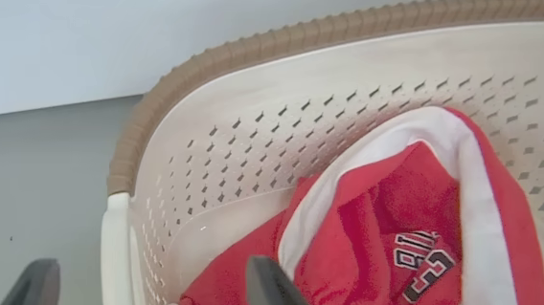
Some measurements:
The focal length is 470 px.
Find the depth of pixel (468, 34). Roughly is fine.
26 cm

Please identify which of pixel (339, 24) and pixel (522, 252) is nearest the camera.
Pixel (339, 24)

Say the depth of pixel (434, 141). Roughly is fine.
29 cm

